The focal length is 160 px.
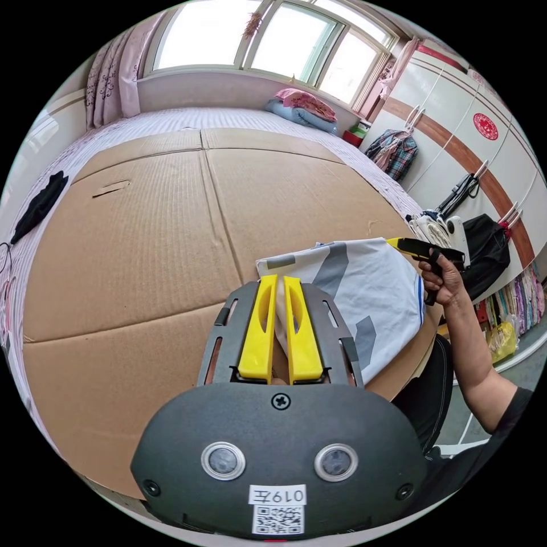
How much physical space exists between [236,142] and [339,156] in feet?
2.416

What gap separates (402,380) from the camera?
24.7 cm

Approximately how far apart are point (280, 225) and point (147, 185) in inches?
14.46

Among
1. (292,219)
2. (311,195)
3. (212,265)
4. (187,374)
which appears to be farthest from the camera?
(311,195)

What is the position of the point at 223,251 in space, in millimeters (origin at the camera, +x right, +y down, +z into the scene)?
(-93, -44, 266)

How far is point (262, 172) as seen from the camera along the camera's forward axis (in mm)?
437

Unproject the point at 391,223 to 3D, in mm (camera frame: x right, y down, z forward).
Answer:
(477, -222, 543)

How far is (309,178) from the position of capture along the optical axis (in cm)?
49.8

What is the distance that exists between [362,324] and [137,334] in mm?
364

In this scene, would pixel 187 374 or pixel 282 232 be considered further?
pixel 282 232

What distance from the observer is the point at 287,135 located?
0.771m

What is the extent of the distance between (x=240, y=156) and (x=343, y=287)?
21.48 inches

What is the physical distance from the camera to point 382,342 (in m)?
0.259

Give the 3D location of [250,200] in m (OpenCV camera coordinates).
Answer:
(-0.062, -0.180, 0.350)

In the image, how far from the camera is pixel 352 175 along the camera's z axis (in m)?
0.699

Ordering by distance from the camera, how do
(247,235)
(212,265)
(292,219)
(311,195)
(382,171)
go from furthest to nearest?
(382,171) > (311,195) > (292,219) > (247,235) > (212,265)

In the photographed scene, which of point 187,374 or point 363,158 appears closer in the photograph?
point 187,374

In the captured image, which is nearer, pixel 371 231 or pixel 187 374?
pixel 187 374

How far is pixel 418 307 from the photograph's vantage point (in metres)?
0.299

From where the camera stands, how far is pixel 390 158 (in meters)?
1.472

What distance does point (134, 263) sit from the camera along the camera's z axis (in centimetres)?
20.5

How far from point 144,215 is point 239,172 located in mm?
286

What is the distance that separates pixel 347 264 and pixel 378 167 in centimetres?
167.4
